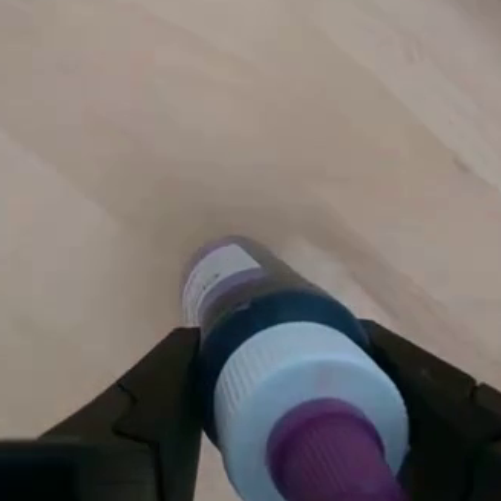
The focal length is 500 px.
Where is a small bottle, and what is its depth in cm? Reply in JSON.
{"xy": [301, 399], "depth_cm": 7.0}
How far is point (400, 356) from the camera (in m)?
0.085
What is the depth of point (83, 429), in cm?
6.0
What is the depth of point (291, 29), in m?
0.171
